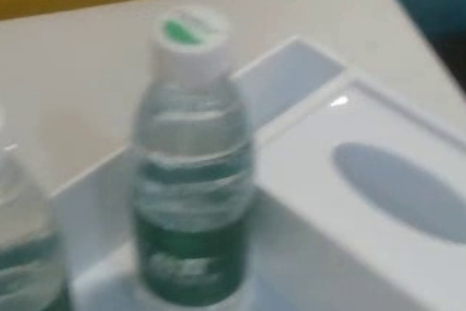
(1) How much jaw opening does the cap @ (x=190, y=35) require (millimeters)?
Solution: 31 millimeters
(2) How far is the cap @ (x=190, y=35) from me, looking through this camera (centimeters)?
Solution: 35.2 centimeters
